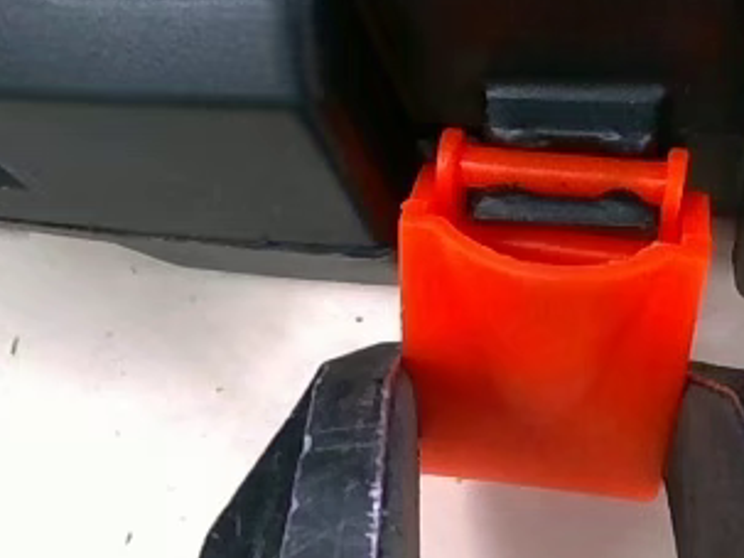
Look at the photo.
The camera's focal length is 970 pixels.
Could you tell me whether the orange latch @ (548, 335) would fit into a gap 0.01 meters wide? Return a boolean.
False
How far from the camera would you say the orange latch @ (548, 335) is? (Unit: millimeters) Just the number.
88
